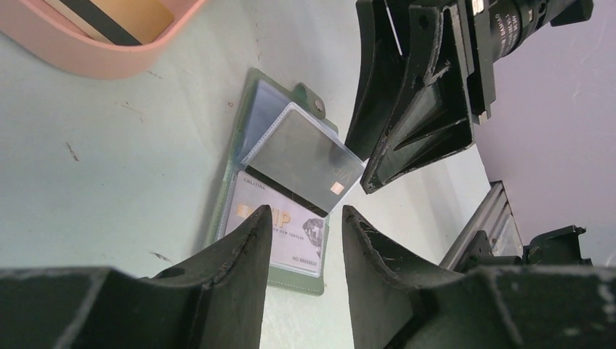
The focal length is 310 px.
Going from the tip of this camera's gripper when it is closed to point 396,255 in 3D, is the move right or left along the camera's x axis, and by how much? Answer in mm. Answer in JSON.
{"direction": "right", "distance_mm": 26}

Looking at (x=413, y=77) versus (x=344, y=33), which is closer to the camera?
(x=413, y=77)

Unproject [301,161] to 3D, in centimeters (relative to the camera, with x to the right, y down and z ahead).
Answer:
(-0.6, -1.1, 22.8)

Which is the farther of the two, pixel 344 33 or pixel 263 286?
pixel 344 33

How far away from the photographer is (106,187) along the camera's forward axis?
0.540ft

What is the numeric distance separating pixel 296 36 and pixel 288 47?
0.02 metres

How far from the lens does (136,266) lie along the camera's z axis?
16.7 cm

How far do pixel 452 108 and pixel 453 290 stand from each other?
18.8 cm

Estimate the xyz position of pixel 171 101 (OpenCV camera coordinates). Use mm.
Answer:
(-89, -48, 200)

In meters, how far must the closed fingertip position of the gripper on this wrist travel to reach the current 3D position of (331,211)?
0.11

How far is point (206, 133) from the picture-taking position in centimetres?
21.3

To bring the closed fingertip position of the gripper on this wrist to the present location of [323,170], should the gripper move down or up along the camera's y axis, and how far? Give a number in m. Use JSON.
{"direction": "up", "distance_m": 0.022}

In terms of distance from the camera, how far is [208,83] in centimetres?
22.2

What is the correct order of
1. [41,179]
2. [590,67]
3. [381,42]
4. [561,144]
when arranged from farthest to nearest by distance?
[561,144], [590,67], [381,42], [41,179]

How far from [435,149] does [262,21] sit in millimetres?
183

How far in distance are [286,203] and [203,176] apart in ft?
0.21

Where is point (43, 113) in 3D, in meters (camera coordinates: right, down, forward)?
(-0.132, -0.031, 0.153)

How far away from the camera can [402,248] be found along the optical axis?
94 mm

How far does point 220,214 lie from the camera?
0.654ft

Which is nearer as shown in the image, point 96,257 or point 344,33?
point 96,257

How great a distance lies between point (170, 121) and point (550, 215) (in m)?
0.73

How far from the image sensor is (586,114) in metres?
0.55

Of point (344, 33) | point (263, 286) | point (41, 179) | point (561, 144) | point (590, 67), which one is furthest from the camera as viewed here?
point (561, 144)

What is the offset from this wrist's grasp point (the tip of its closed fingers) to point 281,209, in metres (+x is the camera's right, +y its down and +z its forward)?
(-0.019, 0.007, 0.082)

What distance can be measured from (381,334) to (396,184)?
32.0 cm

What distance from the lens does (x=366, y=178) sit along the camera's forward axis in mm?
215

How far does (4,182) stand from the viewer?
13.8cm
